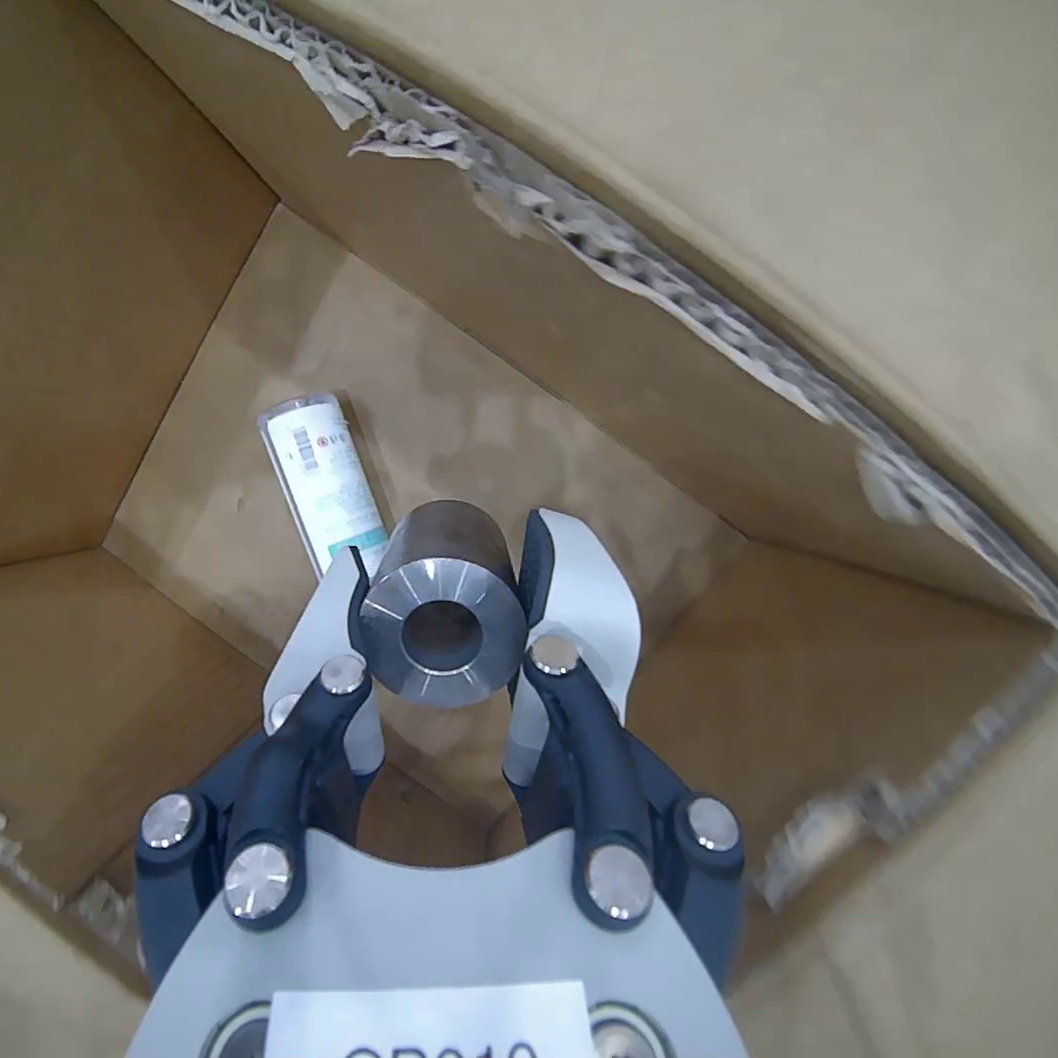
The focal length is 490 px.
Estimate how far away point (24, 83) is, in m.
0.119
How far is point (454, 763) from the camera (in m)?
0.271
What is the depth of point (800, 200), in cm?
7.6
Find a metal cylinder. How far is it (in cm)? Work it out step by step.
Position in the image: (442, 618)
Opposite edges: (361, 625), (514, 586)
Apparent span = √((514 - 361)² + (625 - 586)²) = 158 px
True span ≈ 3.4 cm
Distance = focal length × true span / apparent span = 490 × 3.4 / 158 = 10.5 cm
